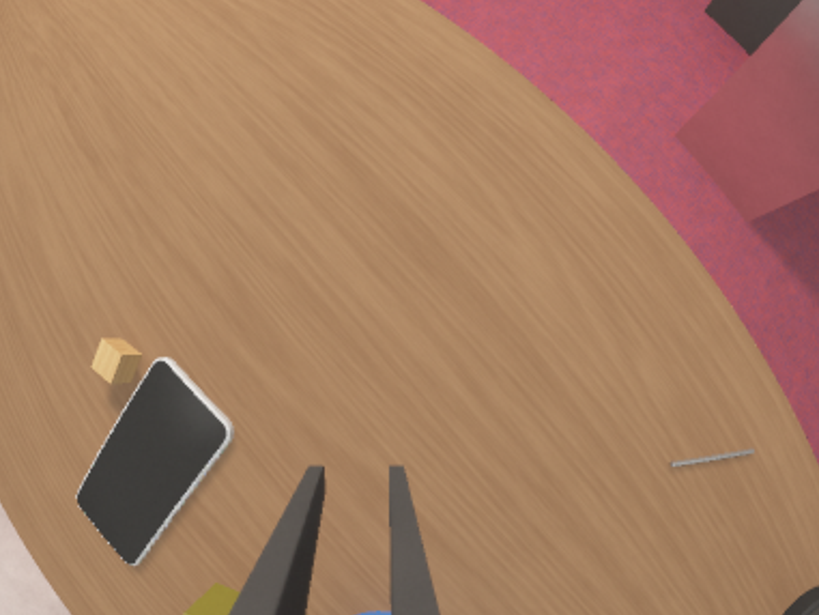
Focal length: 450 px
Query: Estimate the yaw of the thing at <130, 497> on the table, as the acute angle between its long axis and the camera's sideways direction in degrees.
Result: 49
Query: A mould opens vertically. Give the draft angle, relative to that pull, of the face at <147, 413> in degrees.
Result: 90
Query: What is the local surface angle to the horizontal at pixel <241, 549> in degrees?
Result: 0
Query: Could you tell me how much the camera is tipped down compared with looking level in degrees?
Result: 82
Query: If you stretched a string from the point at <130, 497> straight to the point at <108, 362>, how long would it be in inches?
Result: 4.0
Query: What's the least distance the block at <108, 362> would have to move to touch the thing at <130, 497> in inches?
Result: 0.4
